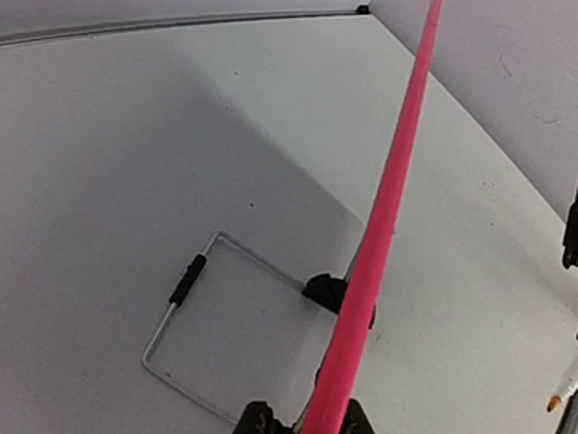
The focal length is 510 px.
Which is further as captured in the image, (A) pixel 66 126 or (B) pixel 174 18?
(B) pixel 174 18

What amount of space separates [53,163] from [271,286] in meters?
0.229

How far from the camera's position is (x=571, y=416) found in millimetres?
558

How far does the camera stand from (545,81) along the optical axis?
83.5cm

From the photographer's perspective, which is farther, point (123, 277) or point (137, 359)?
point (123, 277)

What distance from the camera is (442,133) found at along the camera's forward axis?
0.814 metres

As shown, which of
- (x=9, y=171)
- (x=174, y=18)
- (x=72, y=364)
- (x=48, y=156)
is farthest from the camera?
(x=174, y=18)

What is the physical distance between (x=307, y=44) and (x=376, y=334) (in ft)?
1.581

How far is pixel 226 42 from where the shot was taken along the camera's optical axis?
2.180 feet

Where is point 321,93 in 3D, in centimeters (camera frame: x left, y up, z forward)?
(-4.5, 17.4, 70.6)

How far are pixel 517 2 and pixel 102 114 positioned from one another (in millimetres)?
757

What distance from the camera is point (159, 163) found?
488 millimetres

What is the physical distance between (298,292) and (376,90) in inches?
17.05

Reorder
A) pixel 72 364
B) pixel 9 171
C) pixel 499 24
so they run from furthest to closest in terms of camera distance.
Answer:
1. pixel 499 24
2. pixel 9 171
3. pixel 72 364

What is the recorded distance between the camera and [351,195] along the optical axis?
1.979 feet

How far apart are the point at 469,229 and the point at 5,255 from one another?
57.5cm

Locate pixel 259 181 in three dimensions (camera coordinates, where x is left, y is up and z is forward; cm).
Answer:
(3.1, 3.7, 54.3)

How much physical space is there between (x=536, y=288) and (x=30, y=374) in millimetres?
654

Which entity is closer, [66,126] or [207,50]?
[66,126]

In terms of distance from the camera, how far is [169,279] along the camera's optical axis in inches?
16.60

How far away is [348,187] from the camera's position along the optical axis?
609 millimetres

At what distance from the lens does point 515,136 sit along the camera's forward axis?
0.910m

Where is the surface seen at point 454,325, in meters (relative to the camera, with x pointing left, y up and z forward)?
(-0.187, -0.127, 0.556)
